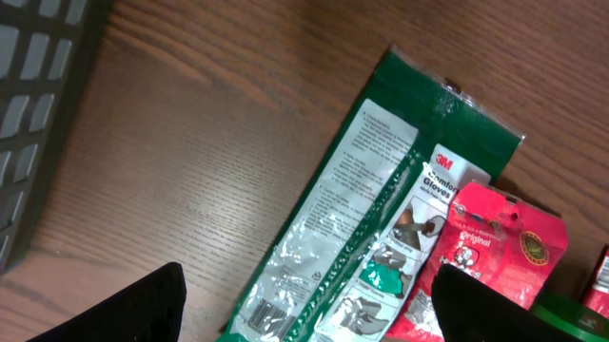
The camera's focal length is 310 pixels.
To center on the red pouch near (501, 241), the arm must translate right.
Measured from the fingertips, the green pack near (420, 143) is 194 mm away.
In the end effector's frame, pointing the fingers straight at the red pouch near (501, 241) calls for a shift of 162 mm to the right and 89 mm down.
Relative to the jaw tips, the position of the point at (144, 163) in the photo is higher.
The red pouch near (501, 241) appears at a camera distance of 250 mm.
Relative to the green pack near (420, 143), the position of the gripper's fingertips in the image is lower.
